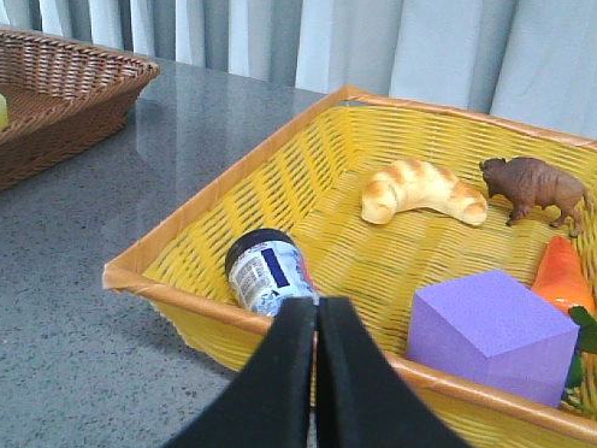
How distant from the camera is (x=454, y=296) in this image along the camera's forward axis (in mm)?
290

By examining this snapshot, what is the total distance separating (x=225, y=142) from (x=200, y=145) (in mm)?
24

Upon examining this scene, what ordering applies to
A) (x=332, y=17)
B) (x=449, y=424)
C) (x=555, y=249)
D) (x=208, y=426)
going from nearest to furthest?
(x=208, y=426) → (x=449, y=424) → (x=555, y=249) → (x=332, y=17)

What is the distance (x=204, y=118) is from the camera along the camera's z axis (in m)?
0.61

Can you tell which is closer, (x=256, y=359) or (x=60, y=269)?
(x=256, y=359)

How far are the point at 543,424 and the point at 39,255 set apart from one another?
323mm

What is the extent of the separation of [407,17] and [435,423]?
1.962 feet

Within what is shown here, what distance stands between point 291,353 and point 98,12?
77.5 centimetres

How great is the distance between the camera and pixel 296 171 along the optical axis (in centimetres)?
42.9

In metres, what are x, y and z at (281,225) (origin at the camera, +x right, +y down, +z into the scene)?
(-0.012, 0.001, 0.407)

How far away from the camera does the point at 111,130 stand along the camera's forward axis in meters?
0.56

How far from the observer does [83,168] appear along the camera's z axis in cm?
50.8

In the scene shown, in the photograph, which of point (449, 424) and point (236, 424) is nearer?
point (236, 424)

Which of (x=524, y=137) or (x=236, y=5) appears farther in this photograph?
(x=236, y=5)

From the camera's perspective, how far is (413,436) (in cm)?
7.0

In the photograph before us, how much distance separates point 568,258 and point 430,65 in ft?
1.04

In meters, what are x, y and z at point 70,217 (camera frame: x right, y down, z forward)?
(-0.167, -0.005, 0.443)

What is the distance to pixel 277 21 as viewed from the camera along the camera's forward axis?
696mm

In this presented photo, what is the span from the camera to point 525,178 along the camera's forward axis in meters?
0.42

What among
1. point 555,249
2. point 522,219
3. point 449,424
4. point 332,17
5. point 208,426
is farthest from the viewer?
point 332,17

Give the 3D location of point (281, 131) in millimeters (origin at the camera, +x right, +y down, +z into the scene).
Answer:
(-12, -65, 416)

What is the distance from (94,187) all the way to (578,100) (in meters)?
0.46

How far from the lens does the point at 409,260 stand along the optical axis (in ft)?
1.32
